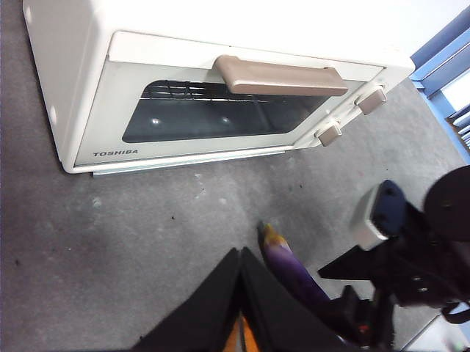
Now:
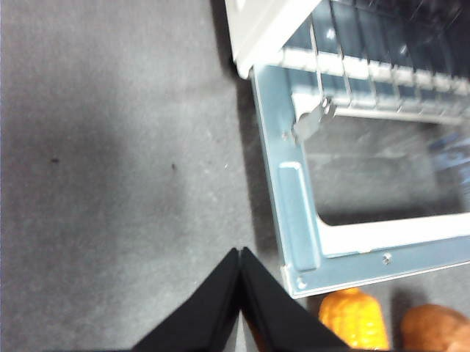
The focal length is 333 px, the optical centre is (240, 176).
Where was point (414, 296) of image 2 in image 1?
hidden
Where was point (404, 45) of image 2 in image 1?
[224, 114]
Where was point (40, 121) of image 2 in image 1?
out of view
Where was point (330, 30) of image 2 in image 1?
[155, 116]
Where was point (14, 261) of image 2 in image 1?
out of view
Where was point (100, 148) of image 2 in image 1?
out of view
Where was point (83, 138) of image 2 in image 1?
out of view
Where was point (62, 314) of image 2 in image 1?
out of view
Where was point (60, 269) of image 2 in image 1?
out of view
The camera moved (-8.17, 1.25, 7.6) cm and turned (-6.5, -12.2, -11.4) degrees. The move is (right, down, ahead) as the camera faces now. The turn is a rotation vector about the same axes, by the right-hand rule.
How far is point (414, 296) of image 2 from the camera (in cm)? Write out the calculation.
In image 1: hidden, so can't triangulate
Depth by eye ≈ 30.1 cm
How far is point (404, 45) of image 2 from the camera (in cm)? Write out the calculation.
In image 1: (224, 114)
Lens distortion: small
With the camera's turn undone = (224, 114) rotated by (6.5, 12.2, 11.4) degrees = (313, 78)
Parallax in x = 313 - 404 = -91 px
Pixels from centre = 313 - 240 = 73 px
Depth = (focal length × move right - pixels from centre × move ahead) / parallax = (333 × (-8.17) - 73 × 7.6) / (-91) = (-2720.61 - 554.8) / (-91) = -3275.41 / (-91) = 36.0 cm
